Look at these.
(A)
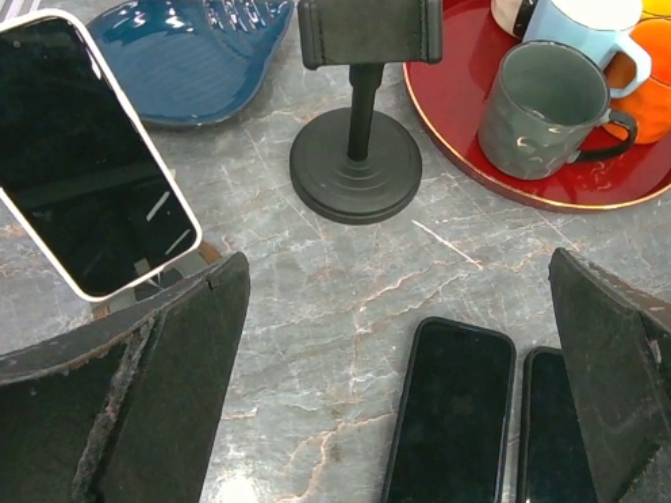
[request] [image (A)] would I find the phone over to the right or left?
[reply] Left
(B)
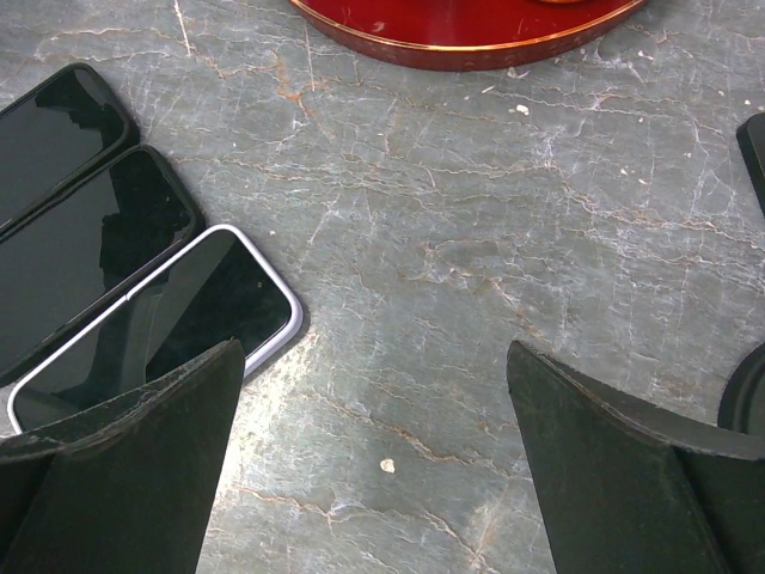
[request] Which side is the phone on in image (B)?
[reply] Left
